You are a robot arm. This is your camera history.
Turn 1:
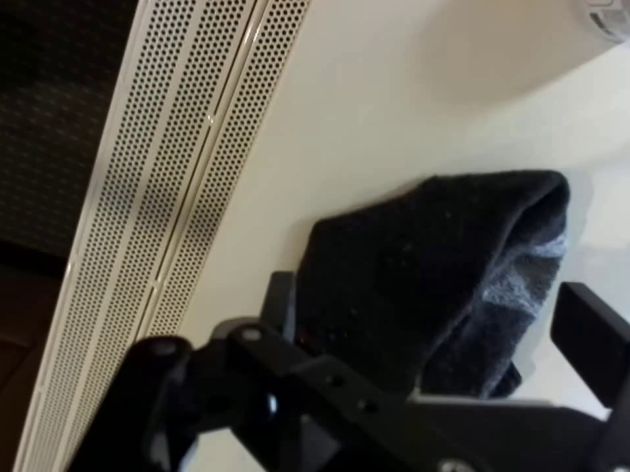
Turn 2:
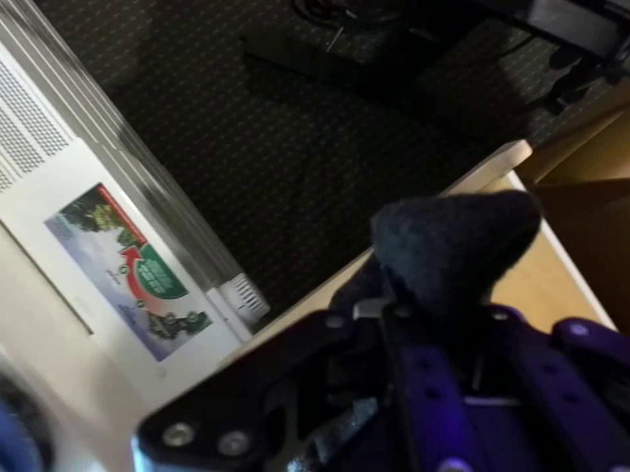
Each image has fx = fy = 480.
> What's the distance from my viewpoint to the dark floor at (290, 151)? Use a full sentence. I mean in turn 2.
The z-distance from the camera to the dark floor at (290, 151) is 1207 mm.
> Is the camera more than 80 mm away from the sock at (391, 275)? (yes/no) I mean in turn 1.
Yes.
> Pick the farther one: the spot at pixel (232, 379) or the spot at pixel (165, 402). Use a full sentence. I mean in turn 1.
When the spot at pixel (232, 379) and the spot at pixel (165, 402) are compared by camera distance, the farther is the spot at pixel (232, 379).
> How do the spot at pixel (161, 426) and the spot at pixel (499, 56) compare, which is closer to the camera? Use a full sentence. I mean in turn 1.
In the comparison between the spot at pixel (161, 426) and the spot at pixel (499, 56), the closer to the camera is the spot at pixel (161, 426).
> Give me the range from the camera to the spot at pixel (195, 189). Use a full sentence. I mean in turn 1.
The image puts the spot at pixel (195, 189) at a depth of 399 mm.
